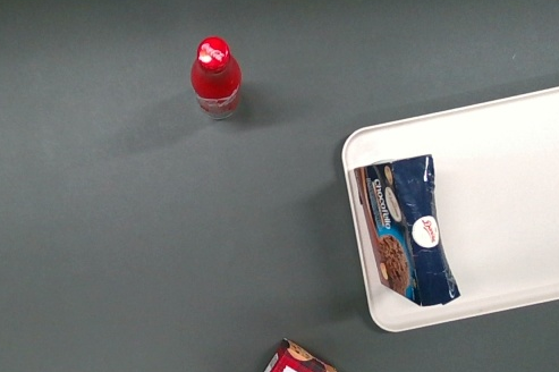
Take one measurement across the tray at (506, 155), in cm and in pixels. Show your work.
Real span ≈ 26.7 cm
Opposite edges: (456, 109), (497, 310)
Span in pixels = √((497 - 456)² + (310 - 109)²) = 205 px
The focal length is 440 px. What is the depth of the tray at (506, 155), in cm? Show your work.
Depth = focal length · real span / span in pixels = 440 · 26.7 / 205 = 57.3 cm
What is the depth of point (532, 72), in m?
0.546
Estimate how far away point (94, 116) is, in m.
0.558
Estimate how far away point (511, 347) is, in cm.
58.0
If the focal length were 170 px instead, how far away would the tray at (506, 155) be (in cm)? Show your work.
Depth = focal length · real span / span in pixels = 170 · 26.7 / 205 = 22.1 cm
